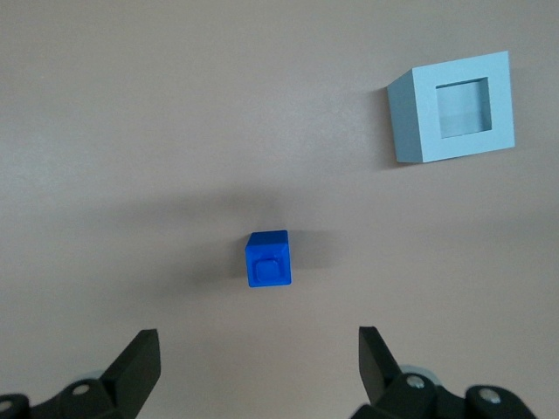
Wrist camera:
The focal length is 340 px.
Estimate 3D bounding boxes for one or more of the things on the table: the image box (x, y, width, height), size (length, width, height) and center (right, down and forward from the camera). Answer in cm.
- light blue square block: [388, 52, 126, 110], [9.7, 8.9, 7.9], [17.5, -10.2, 35.7] cm
- blue cube: [245, 230, 47, 57], [4.9, 4.5, 7.5], [-1.1, 5.2, 38.3] cm

